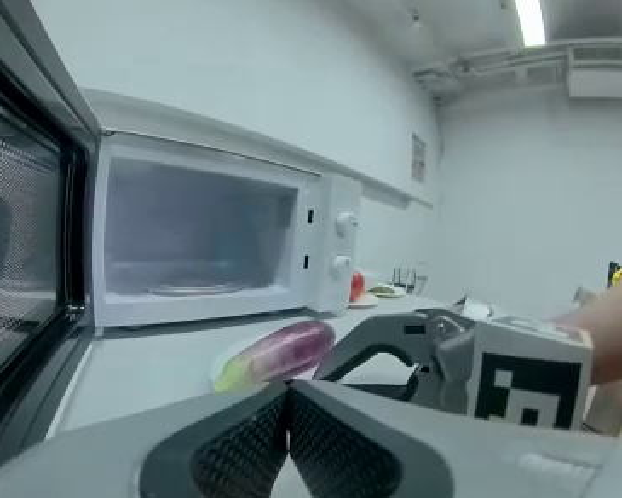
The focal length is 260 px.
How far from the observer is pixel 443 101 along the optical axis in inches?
135.30

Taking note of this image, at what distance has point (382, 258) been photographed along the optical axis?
2.824 meters

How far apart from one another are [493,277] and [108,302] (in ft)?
12.592

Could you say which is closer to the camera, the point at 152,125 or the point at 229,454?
the point at 229,454

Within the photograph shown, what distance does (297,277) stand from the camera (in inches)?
17.57

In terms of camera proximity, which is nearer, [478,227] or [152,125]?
[152,125]

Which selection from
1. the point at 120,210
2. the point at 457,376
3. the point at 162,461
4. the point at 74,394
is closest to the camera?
the point at 162,461

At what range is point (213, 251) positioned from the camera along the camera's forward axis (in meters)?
0.595

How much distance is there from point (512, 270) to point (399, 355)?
3679 mm

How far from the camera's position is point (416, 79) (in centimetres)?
291.7

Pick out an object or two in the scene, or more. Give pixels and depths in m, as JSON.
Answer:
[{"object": "eggplant", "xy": [276, 353], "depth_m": 0.223}]

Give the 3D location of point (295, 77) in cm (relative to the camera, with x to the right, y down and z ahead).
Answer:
(-9.3, -119.5, 161.2)

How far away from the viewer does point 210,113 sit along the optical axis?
1244mm

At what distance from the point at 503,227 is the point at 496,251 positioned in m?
0.320

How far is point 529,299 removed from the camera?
2695mm

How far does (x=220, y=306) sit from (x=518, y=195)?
3.778 meters

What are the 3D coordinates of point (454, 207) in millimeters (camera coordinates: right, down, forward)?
(2026, -596, 3409)

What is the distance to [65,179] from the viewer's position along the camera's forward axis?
0.173 meters
